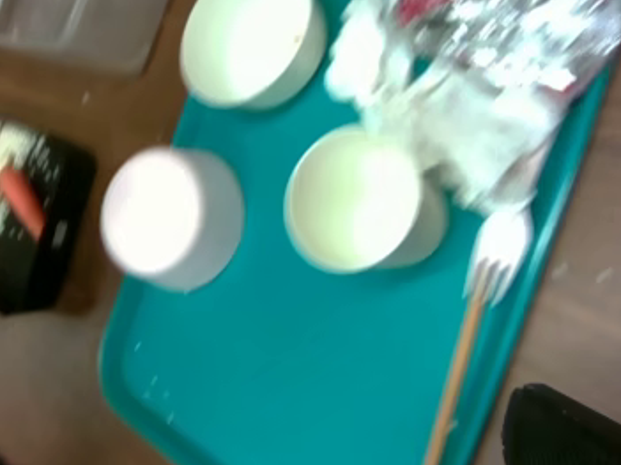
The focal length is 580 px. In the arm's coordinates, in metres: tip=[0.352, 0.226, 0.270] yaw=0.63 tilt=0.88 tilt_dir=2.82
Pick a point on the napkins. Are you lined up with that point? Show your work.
Napkins: at (372, 55)
Spot straight below the gripper: (530, 368)
Offset right in the image ≈ -0.070 m
Offset up in the image ≈ 0.199 m
Image right, in the arm's axes = (cos(yaw), sin(yaw)) = (cos(0.63), sin(0.63)) = (0.808, 0.589)
Image up, in the arm's axes = (-sin(yaw), cos(yaw)) = (-0.589, 0.808)
Move = offset right · image right + offset up · image up = -0.070 · (0.808, 0.589) + 0.199 · (-0.589, 0.808) = (-0.174, 0.120) m
Target = tip + move = (0.352, 0.226) + (-0.174, 0.120) = (0.178, 0.346) m
Length of the move = √((-0.174)² + 0.120²) = 0.211 m
Lined up (within 0.02 m)? 0.211 ≥ 0.02, so no
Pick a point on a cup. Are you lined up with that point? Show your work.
Cup: at (356, 204)
Spot straight below the gripper: (530, 368)
Offset right in the image ≈ -0.067 m
Offset up in the image ≈ 0.088 m
Image right, in the arm's axes = (cos(yaw), sin(yaw)) = (cos(0.63), sin(0.63)) = (0.808, 0.589)
Image up, in the arm's axes = (-sin(yaw), cos(yaw)) = (-0.589, 0.808)
Move = offset right · image right + offset up · image up = -0.067 · (0.808, 0.589) + 0.088 · (-0.589, 0.808) = (-0.106, 0.032) m
Target = tip + move = (0.352, 0.226) + (-0.106, 0.032) = (0.246, 0.258) m
Length of the move = √((-0.106)² + 0.032²) = 0.111 m
Lined up (within 0.02 m)? 0.111 ≥ 0.02, so no
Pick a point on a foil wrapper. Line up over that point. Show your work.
Foil wrapper: at (524, 2)
Spot straight below the gripper: (530, 368)
Offset right in the image ≈ 0.026 m
Offset up in the image ≈ 0.193 m
Image right, in the arm's axes = (cos(yaw), sin(yaw)) = (cos(0.63), sin(0.63)) = (0.808, 0.589)
Image up, in the arm's axes = (-sin(yaw), cos(yaw)) = (-0.589, 0.808)
Move = offset right · image right + offset up · image up = 0.026 · (0.808, 0.589) + 0.193 · (-0.589, 0.808) = (-0.093, 0.171) m
Target = tip + move = (0.352, 0.226) + (-0.093, 0.171) = (0.259, 0.397) m
Length of the move = √((-0.093)² + 0.171²) = 0.195 m
Lined up already (within 0.02 m)? 0.195 ≥ 0.02, so no
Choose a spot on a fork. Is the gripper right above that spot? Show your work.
Fork: at (466, 350)
Spot straight below the gripper: (530, 368)
Offset right in the image ≈ -0.032 m
Offset up in the image ≈ 0.010 m
Image right, in the arm's axes = (cos(yaw), sin(yaw)) = (cos(0.63), sin(0.63)) = (0.808, 0.589)
Image up, in the arm's axes = (-sin(yaw), cos(yaw)) = (-0.589, 0.808)
Move = offset right · image right + offset up · image up = -0.032 · (0.808, 0.589) + 0.010 · (-0.589, 0.808) = (-0.032, -0.011) m
Target = tip + move = (0.352, 0.226) + (-0.032, -0.011) = (0.320, 0.215) m
Length of the move = √((-0.032)² + (-0.011)²) = 0.034 m
Lined up (within 0.02 m)? 0.034 ≥ 0.02, so no
